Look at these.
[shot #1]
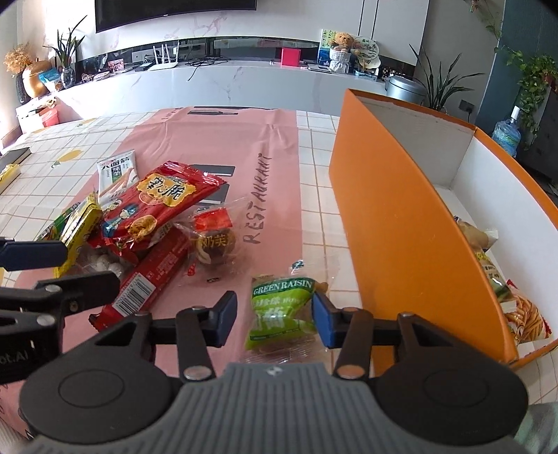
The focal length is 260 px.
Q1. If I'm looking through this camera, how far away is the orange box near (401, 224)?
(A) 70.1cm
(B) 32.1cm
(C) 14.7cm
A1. (C) 14.7cm

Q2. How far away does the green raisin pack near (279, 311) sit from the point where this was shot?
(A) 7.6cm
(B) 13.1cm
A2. (B) 13.1cm

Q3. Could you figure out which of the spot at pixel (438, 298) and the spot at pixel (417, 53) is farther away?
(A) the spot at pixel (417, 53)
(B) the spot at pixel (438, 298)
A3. (A) the spot at pixel (417, 53)

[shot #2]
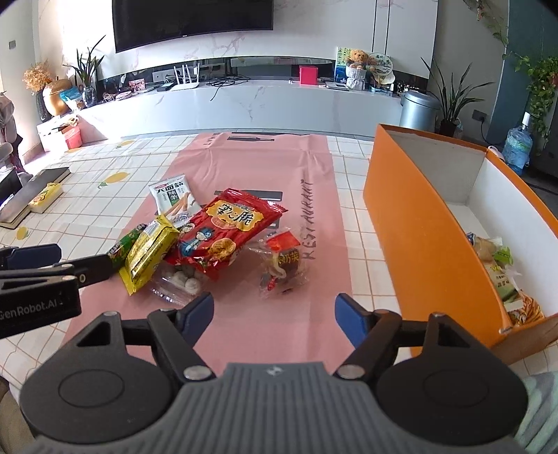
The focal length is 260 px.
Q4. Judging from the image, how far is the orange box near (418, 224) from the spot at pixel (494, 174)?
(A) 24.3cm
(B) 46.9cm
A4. (A) 24.3cm

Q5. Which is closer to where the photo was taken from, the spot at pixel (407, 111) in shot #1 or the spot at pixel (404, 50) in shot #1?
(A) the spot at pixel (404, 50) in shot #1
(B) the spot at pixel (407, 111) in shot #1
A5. (B) the spot at pixel (407, 111) in shot #1

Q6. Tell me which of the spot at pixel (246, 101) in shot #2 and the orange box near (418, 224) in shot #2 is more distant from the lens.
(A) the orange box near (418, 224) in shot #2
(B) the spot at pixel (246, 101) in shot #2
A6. (B) the spot at pixel (246, 101) in shot #2

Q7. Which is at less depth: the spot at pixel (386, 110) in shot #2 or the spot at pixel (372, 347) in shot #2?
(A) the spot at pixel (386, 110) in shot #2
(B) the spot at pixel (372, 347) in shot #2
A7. (B) the spot at pixel (372, 347) in shot #2

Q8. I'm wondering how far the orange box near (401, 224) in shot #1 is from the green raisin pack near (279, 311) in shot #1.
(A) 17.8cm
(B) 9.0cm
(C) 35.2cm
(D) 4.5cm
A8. (B) 9.0cm

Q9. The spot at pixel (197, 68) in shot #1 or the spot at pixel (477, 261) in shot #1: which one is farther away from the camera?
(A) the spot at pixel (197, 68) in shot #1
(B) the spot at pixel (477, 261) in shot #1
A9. (A) the spot at pixel (197, 68) in shot #1

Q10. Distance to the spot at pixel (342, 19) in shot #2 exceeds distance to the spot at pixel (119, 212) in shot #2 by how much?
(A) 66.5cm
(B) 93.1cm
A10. (B) 93.1cm

